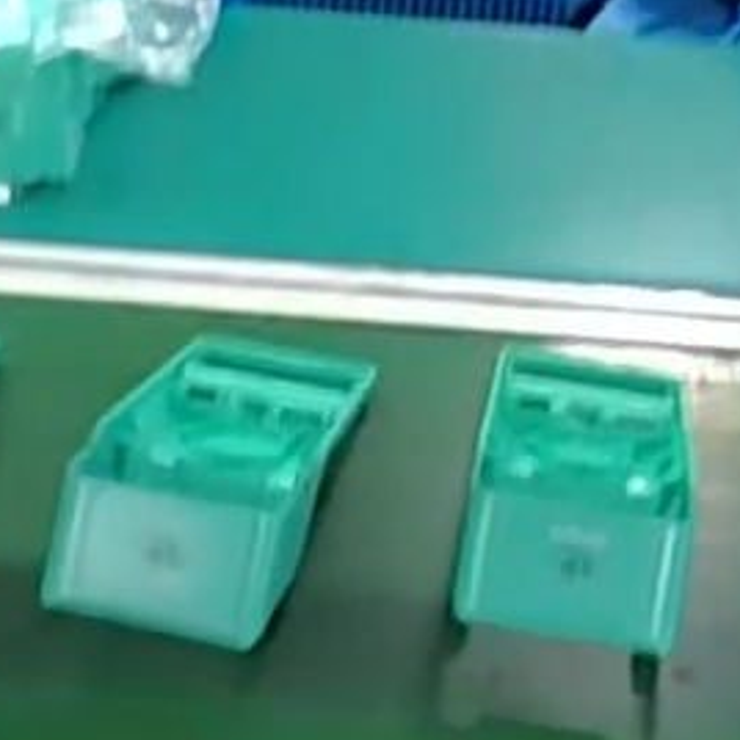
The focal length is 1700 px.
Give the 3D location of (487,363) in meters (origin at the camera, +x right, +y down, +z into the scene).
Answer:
(0.052, -0.003, 0.748)

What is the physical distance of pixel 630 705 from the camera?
24.11 inches

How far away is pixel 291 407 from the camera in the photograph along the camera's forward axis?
692 mm

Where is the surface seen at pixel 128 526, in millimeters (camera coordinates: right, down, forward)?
(-83, 54, 583)

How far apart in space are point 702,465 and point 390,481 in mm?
137

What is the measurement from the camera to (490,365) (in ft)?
2.442

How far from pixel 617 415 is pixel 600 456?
0.031 metres

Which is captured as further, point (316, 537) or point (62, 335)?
point (62, 335)

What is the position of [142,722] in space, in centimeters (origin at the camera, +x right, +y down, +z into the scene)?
(-7.6, 11.7, 56.5)

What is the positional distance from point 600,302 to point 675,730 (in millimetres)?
255

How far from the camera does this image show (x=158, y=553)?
579mm

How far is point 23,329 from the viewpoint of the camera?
30.20 inches

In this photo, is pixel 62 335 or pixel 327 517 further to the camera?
pixel 62 335

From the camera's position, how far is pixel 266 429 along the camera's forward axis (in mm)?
683

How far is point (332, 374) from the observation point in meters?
0.727

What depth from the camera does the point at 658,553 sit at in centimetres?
59.8

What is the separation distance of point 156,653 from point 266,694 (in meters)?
0.045

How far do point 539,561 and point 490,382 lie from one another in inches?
5.95

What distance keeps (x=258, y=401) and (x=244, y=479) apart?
0.056m

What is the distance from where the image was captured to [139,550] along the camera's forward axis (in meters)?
0.580
